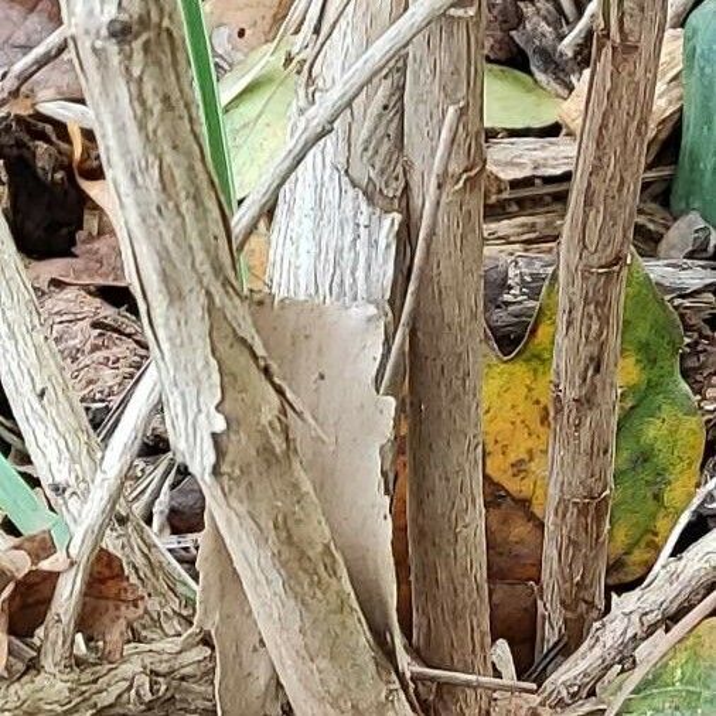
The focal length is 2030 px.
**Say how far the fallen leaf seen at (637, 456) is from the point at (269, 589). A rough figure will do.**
About 170 mm.

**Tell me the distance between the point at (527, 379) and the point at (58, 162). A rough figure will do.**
Best guess: 191 mm.

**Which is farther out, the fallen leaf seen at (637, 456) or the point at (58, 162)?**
That would be the point at (58, 162).

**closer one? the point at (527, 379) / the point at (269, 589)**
The point at (269, 589).

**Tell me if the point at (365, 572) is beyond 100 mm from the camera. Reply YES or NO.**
YES

